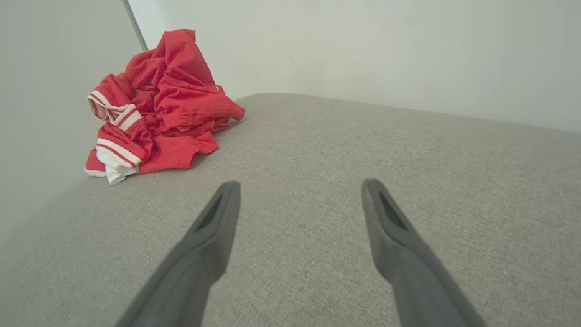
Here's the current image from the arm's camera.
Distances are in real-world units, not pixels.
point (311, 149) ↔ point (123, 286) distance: 213 millimeters
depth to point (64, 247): 319 millimeters
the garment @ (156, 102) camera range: 437 millimeters
